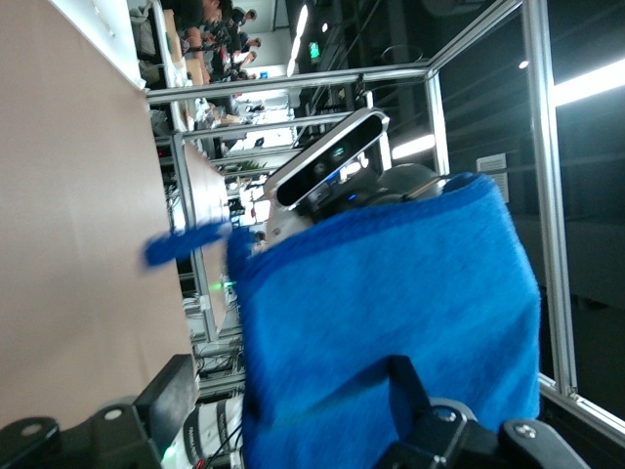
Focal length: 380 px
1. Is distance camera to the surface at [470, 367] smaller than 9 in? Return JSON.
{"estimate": true}
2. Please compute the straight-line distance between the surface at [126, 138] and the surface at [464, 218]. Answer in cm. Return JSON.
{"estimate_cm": 112.6}
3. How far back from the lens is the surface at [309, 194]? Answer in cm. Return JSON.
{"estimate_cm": 22.7}
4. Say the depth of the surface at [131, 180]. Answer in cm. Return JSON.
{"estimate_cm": 105.3}
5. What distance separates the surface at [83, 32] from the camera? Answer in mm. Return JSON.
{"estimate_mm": 855}
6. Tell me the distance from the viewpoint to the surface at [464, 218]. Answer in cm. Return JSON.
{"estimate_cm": 16.4}
